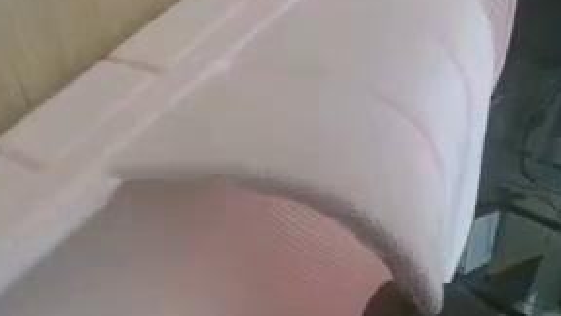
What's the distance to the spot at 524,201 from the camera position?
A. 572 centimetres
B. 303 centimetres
B. 303 centimetres

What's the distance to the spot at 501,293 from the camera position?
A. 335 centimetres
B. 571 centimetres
A. 335 centimetres

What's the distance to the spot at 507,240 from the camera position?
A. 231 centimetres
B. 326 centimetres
B. 326 centimetres

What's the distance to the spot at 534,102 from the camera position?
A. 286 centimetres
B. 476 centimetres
A. 286 centimetres

